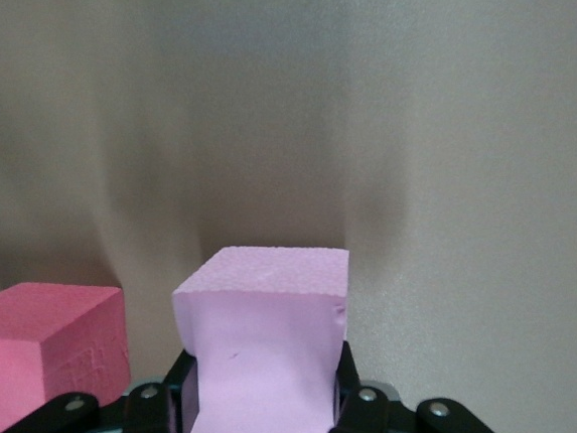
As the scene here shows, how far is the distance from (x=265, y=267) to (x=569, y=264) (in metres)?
0.144

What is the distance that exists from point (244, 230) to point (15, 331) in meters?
0.104

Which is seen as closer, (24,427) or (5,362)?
(24,427)

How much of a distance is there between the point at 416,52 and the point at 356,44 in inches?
1.05

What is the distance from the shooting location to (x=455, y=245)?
0.185m

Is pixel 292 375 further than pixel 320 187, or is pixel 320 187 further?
pixel 320 187

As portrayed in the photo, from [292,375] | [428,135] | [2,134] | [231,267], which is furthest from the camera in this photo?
[2,134]

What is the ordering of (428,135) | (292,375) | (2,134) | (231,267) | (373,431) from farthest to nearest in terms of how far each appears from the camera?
1. (2,134)
2. (428,135)
3. (231,267)
4. (292,375)
5. (373,431)

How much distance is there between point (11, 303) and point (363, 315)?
0.169m

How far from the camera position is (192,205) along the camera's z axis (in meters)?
0.196

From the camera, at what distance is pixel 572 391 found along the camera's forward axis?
18.9 centimetres

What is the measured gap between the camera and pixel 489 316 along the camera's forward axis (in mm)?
188

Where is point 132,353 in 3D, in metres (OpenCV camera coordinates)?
(-0.085, 0.075, 0.212)

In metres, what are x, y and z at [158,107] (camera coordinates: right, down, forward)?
(-0.063, -0.053, 0.190)

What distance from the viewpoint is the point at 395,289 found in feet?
0.627

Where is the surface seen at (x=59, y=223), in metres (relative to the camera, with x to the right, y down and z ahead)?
(-0.120, 0.004, 0.205)

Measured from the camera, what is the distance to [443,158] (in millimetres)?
179

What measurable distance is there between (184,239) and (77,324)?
0.061 meters

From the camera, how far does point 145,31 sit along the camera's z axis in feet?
0.606

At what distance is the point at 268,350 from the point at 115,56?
0.509 feet

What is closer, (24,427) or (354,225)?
(24,427)

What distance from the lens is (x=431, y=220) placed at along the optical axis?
184 mm

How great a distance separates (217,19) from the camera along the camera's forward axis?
0.181 meters
